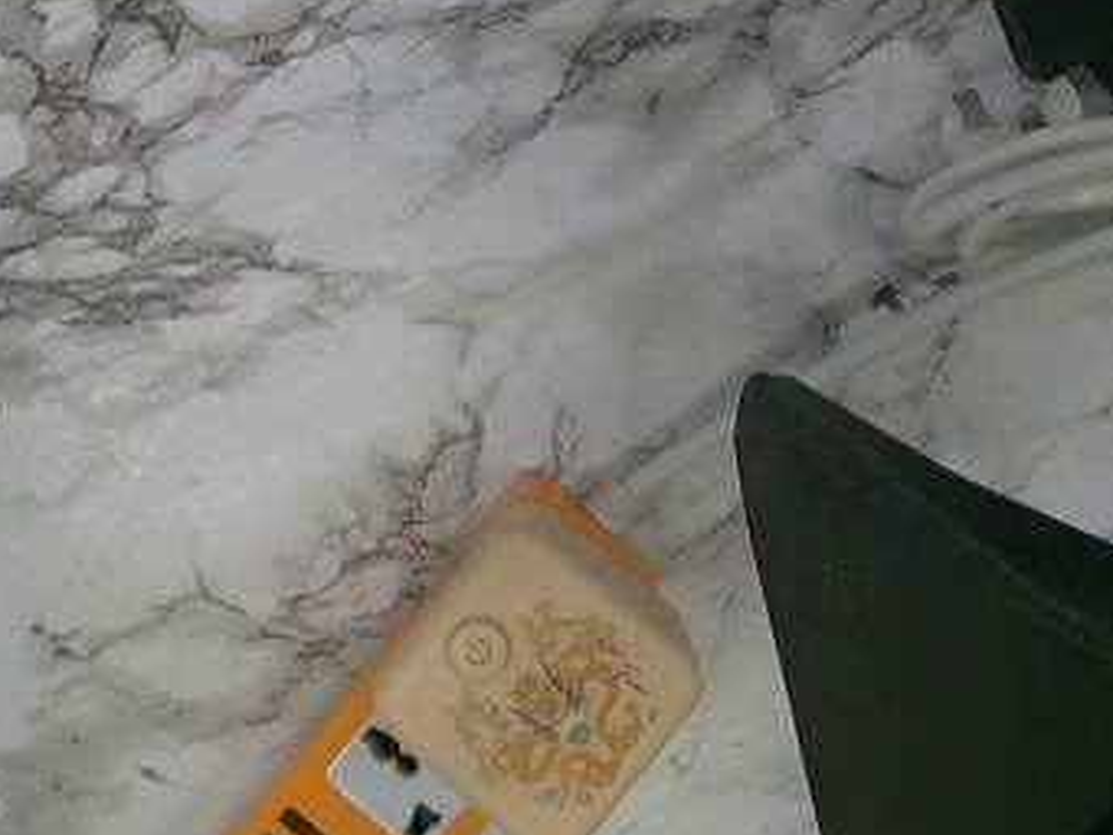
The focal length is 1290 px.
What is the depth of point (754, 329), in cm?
36.5
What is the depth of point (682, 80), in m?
0.370
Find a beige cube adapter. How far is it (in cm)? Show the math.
Position in the image: (545, 676)
Endpoints: (452, 787), (628, 571)
Size in the image = √((628 − 452)² + (787 − 571)²) = 279 px
Actual size ≈ 6.1 cm
Depth = focal length × actual size / size in the image = 1290 × 6.1 / 279 = 28.2 cm
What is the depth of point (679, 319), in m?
0.367
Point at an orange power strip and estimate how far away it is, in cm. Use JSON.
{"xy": [361, 826], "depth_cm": 34.0}
